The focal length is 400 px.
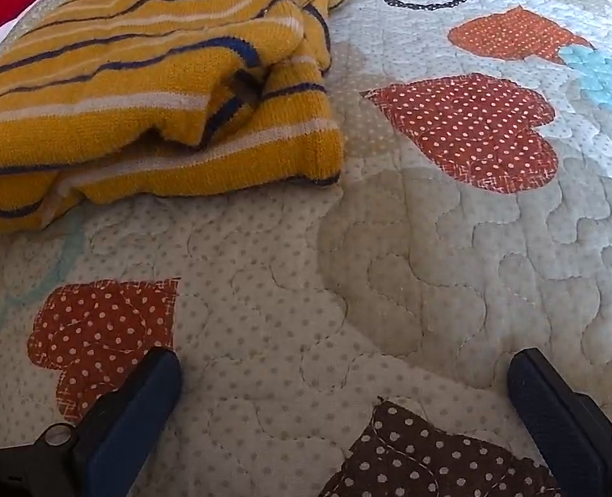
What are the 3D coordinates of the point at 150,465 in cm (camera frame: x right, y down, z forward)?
(-4.4, 6.0, 9.1)

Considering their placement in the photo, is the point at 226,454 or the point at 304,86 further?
the point at 304,86

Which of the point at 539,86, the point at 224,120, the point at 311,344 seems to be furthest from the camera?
the point at 539,86

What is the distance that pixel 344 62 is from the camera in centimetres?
20.2

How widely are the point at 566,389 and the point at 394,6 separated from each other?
0.932ft

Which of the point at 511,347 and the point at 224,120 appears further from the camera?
the point at 224,120

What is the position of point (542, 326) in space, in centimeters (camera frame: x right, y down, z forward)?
(7.2, 2.5, 10.3)

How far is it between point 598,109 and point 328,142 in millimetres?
158

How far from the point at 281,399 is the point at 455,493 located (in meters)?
0.052

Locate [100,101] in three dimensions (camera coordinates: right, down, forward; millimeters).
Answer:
(-64, -44, 103)

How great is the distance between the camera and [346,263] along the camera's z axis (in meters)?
0.126

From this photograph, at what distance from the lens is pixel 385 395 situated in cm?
9.8

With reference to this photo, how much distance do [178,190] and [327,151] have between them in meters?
0.056

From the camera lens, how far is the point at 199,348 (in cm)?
11.3

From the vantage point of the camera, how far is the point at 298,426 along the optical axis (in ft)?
0.311

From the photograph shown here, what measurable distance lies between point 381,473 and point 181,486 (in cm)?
5.2

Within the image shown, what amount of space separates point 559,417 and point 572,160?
0.399 feet

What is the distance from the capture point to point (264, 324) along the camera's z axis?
0.381 ft

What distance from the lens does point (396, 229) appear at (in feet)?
0.431

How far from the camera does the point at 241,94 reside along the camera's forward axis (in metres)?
0.133

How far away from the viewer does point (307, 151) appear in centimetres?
12.9

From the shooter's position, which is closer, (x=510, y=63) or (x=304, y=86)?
(x=304, y=86)

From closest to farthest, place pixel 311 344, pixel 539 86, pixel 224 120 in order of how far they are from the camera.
pixel 311 344, pixel 224 120, pixel 539 86
